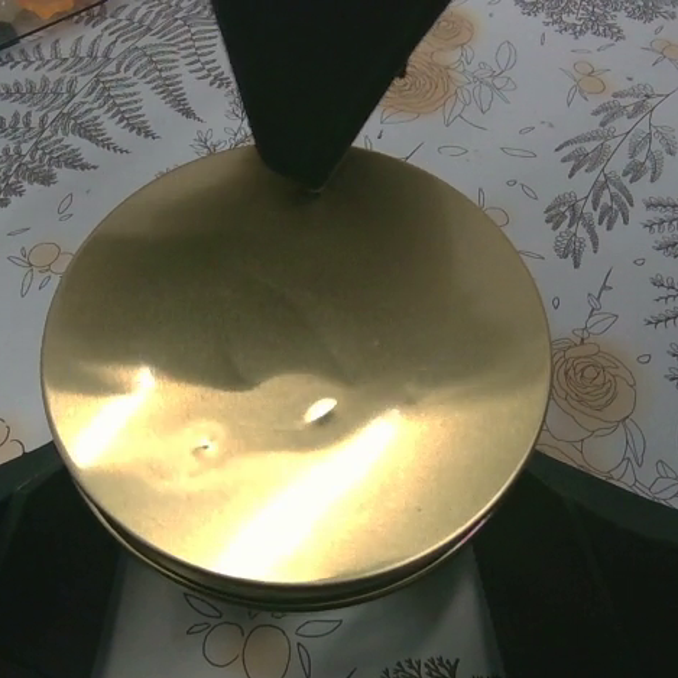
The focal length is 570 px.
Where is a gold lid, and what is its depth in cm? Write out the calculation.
Position in the image: (297, 383)
Edge pixels: (42, 369), (548, 375)
Size in pixels = sqrt((548 - 42)^2 + (375 - 369)^2) = 506 px
Actual size: about 7.9 cm
Depth = focal length * actual size / size in pixels = 570 * 7.9 / 506 = 8.9 cm
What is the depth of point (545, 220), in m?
0.193
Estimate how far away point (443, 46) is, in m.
0.238
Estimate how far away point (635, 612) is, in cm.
6.8
